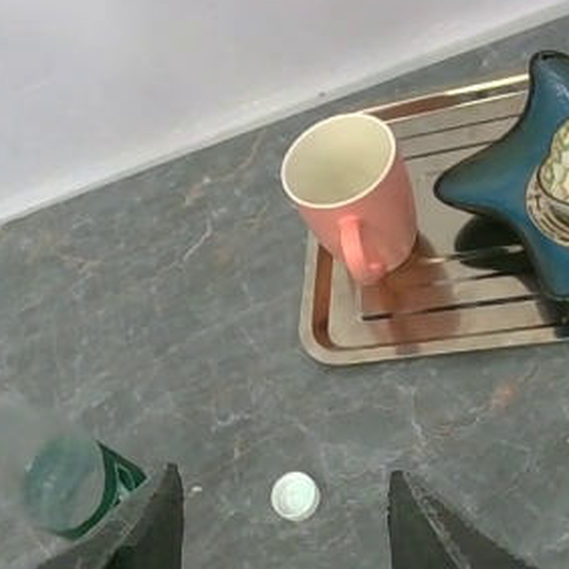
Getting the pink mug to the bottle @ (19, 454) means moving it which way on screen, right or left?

left

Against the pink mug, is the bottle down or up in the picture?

down

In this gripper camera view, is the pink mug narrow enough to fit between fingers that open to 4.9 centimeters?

no

